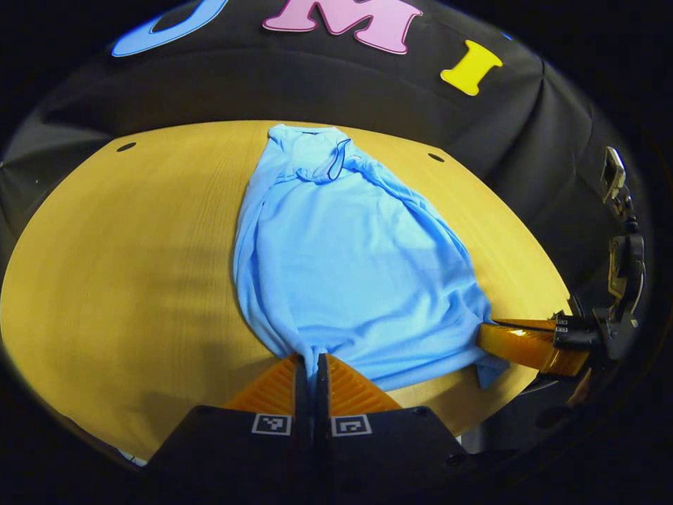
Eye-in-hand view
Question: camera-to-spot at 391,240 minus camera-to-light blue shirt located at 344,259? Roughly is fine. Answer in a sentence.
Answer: Seen from the camera, the spot at 391,240 lies further off than the light blue shirt located at 344,259 by about 33 millimeters.

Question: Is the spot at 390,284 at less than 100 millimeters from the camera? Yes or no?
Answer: no

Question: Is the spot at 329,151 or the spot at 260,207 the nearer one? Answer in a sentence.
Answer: Measured from the camera, the closer of the spot at 329,151 and the spot at 260,207 is the spot at 260,207.

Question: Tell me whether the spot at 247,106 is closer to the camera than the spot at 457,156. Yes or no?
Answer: yes

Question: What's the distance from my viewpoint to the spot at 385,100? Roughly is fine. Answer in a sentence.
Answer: The spot at 385,100 lies at roughly 483 millimeters from the camera.

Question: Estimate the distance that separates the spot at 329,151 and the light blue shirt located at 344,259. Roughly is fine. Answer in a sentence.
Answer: Measured point to point, the spot at 329,151 and the light blue shirt located at 344,259 are 267 millimeters apart.

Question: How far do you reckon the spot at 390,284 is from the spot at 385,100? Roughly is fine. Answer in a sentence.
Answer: The segment joining the spot at 390,284 and the spot at 385,100 has a length of 589 millimeters.

